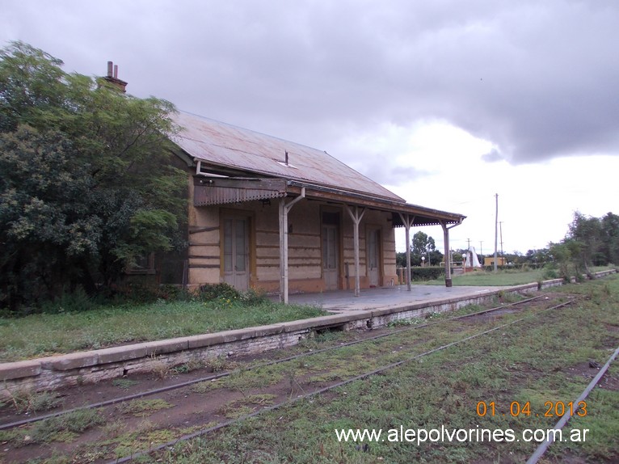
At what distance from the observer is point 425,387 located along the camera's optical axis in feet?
16.8

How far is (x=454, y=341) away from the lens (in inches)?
320

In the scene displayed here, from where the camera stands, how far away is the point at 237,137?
58.8 ft

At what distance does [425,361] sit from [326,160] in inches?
670

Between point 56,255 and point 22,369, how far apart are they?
540 centimetres

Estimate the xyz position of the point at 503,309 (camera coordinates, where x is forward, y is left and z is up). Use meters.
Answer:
(13.88, -6.22, -2.47)

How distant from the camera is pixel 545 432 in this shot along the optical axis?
387 cm

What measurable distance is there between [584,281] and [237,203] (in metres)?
23.4

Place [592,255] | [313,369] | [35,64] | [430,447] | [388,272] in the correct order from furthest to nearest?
[592,255], [388,272], [35,64], [313,369], [430,447]

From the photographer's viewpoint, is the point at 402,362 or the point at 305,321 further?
the point at 305,321

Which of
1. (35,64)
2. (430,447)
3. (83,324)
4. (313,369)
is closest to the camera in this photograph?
(430,447)

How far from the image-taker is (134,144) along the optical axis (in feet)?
35.4

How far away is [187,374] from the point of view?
6203 mm

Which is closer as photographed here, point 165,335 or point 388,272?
point 165,335

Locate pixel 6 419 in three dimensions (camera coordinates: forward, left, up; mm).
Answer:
(4363, 3056, -1892)

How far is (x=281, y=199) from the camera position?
1112 centimetres

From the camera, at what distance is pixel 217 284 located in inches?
464

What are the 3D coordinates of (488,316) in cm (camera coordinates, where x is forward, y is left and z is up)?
(1212, -501, -236)

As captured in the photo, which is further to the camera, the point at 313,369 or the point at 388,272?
the point at 388,272

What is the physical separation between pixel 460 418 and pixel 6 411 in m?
4.69

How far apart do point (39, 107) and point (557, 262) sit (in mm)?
27554

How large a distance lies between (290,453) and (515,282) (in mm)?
21644

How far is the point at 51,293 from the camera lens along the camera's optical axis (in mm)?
10391
